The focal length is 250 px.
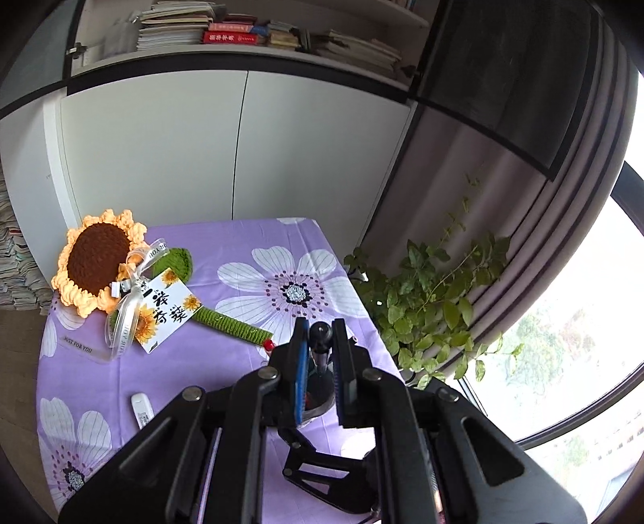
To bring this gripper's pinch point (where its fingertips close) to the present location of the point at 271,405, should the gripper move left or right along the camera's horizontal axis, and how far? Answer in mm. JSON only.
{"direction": "left", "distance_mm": 17}

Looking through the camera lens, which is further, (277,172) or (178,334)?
(277,172)

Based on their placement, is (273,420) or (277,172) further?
(277,172)

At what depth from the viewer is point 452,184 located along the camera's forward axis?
26.21 inches

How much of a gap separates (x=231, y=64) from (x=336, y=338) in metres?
0.635

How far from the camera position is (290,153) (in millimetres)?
652

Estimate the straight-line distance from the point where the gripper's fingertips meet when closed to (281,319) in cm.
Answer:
25.1

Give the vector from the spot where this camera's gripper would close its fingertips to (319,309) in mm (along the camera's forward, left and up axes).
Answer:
(269, 6, -41)

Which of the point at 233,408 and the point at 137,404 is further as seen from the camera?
the point at 137,404

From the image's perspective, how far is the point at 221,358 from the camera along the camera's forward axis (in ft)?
0.969

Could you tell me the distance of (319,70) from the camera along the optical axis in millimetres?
507

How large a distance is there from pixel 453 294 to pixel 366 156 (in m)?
0.508

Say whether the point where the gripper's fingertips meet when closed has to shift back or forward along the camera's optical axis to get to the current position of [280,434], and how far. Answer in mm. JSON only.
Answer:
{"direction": "forward", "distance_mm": 51}

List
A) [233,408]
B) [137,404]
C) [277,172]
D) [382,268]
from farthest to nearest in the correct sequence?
1. [382,268]
2. [277,172]
3. [137,404]
4. [233,408]

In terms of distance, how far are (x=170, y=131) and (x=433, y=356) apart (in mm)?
1011

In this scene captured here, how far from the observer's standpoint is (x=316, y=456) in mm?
160

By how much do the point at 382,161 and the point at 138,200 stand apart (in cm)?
78.7

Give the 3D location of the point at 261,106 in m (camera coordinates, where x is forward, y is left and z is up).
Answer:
(0.517, 0.156, 0.393)

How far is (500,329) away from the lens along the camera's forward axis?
0.566 metres

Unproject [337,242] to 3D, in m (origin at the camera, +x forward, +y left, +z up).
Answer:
(1.002, -0.059, 0.087)

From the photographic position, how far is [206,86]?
0.421 m

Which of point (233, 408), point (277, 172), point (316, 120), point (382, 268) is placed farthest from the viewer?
point (382, 268)

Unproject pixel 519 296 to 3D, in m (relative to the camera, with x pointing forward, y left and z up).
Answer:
(0.523, -0.543, -0.092)

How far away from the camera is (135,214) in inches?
22.08

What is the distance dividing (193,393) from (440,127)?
2.893ft

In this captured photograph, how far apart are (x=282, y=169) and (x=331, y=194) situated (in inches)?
8.05

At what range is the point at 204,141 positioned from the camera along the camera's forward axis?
522 millimetres
